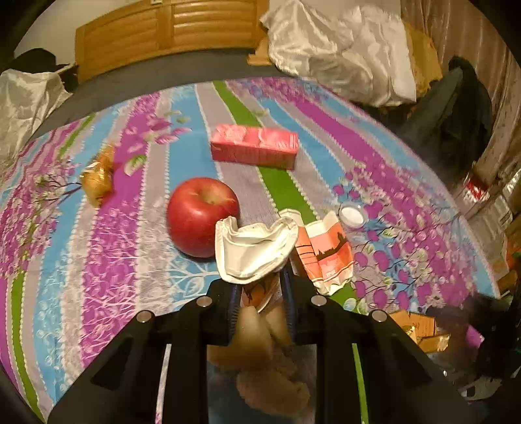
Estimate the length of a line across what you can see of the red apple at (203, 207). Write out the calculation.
True size: about 7.9 cm
Edge pixels: (178, 247), (221, 181)
Apparent size = sqrt((221 - 178)^2 + (247 - 181)^2) = 79 px
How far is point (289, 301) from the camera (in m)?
0.081
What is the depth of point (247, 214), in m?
0.244
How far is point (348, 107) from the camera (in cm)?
53.0
